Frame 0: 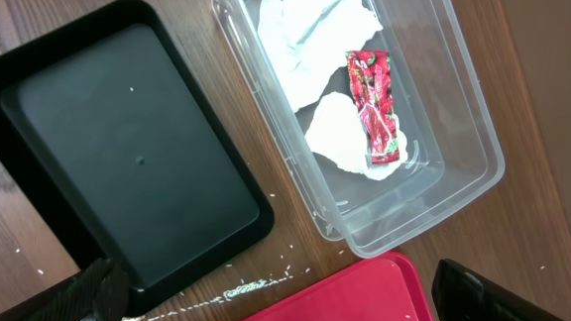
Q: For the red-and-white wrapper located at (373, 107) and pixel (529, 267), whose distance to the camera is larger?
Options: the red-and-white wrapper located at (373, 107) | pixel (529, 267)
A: pixel (529, 267)
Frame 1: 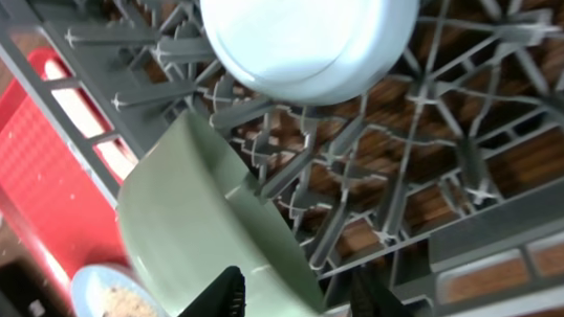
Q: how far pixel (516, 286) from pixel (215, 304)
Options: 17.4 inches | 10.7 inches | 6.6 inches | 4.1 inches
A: 6.6 inches
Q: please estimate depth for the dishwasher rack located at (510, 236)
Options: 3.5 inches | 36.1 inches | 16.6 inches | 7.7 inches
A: 7.7 inches
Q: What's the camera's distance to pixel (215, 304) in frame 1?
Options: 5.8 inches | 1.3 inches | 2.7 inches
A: 2.7 inches
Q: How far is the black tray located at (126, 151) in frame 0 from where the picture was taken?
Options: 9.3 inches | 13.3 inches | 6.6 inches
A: 13.3 inches
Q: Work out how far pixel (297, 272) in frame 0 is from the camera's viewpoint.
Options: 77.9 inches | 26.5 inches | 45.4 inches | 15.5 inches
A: 15.5 inches
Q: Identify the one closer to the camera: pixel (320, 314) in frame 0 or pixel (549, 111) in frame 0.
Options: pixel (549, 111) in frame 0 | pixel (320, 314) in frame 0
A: pixel (320, 314) in frame 0
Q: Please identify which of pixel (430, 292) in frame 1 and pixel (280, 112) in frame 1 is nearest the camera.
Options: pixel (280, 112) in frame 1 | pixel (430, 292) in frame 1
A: pixel (430, 292) in frame 1
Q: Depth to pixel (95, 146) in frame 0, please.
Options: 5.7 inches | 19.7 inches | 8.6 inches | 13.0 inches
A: 13.0 inches
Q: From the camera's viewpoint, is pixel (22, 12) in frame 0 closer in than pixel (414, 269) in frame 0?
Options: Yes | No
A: Yes
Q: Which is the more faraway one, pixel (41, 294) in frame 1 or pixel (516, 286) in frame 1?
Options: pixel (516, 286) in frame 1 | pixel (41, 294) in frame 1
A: pixel (41, 294) in frame 1
